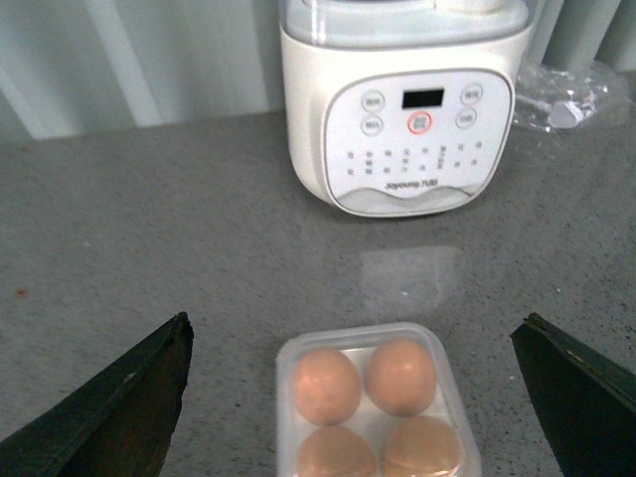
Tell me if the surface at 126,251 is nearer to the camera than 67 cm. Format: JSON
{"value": true}

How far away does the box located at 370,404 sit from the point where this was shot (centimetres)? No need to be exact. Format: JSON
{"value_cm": 22}

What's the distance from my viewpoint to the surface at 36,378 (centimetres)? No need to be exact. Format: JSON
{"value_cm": 28}

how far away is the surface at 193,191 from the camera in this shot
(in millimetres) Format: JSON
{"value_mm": 433}

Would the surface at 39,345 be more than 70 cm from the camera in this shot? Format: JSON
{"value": false}

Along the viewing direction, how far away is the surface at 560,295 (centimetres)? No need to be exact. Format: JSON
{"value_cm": 32}

